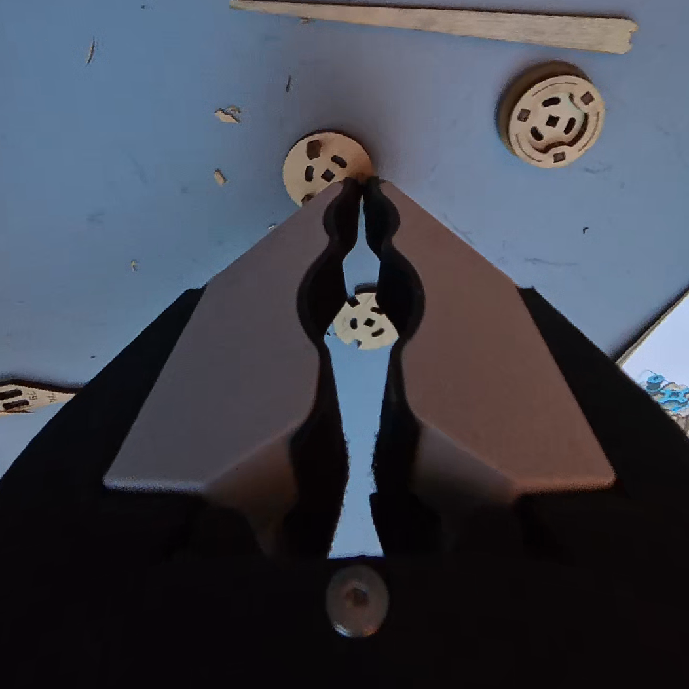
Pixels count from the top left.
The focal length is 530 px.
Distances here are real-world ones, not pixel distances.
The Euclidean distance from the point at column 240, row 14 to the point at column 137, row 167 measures 2in.
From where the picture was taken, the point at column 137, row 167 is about 6in away.
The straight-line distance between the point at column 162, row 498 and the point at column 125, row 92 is 4in.
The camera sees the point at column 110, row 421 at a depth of 3in.
